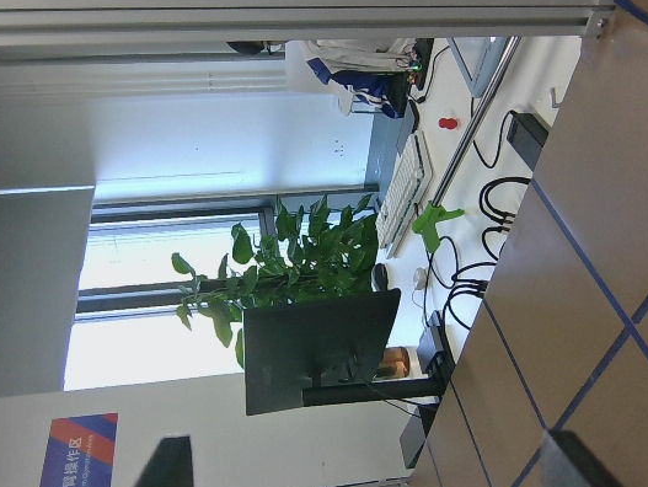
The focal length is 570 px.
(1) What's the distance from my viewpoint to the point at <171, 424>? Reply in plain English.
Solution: Measured from the camera, the point at <171, 424> is 2692 millimetres away.
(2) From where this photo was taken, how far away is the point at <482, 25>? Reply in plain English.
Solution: The point at <482, 25> appears at a camera distance of 541 millimetres.
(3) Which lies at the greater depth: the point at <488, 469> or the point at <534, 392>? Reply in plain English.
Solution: Of the point at <488, 469> and the point at <534, 392>, the one sitting further away is the point at <488, 469>.
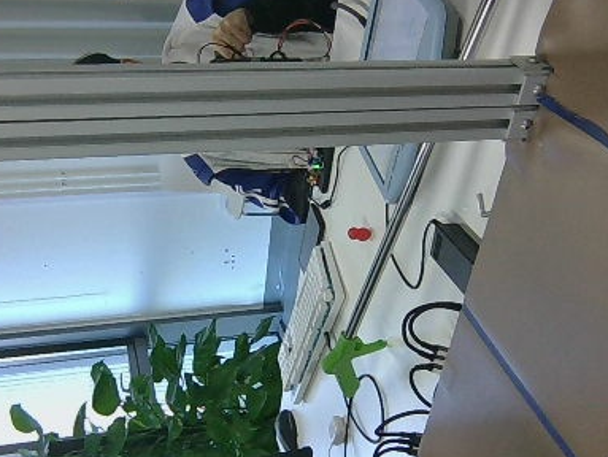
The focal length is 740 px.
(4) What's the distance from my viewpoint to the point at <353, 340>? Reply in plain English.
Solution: Measured from the camera, the point at <353, 340> is 1083 millimetres away.
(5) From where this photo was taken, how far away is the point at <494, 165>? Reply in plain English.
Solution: The point at <494, 165> appears at a camera distance of 842 millimetres.
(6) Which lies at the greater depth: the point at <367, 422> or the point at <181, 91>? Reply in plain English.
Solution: Of the point at <367, 422> and the point at <181, 91>, the one sitting further away is the point at <367, 422>.
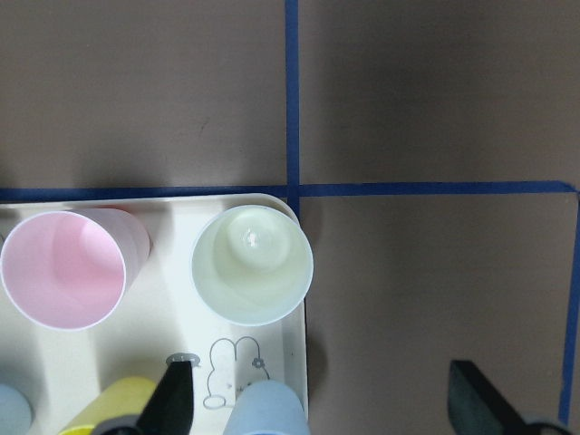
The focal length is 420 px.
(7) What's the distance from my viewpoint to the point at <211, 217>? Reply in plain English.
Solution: Measured from the camera, the point at <211, 217> is 339 millimetres away.
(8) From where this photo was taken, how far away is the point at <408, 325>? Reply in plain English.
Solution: The point at <408, 325> appears at a camera distance of 359 millimetres.
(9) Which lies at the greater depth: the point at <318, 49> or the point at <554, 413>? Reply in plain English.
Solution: Of the point at <318, 49> and the point at <554, 413>, the one sitting further away is the point at <554, 413>.
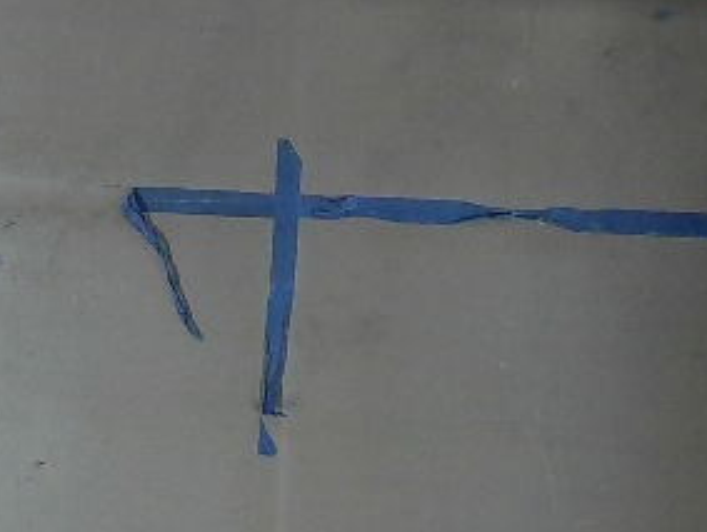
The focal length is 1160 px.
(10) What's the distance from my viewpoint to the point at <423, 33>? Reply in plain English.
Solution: Measured from the camera, the point at <423, 33> is 473 millimetres away.
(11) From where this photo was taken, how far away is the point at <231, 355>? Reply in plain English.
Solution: The point at <231, 355> appears at a camera distance of 469 millimetres.
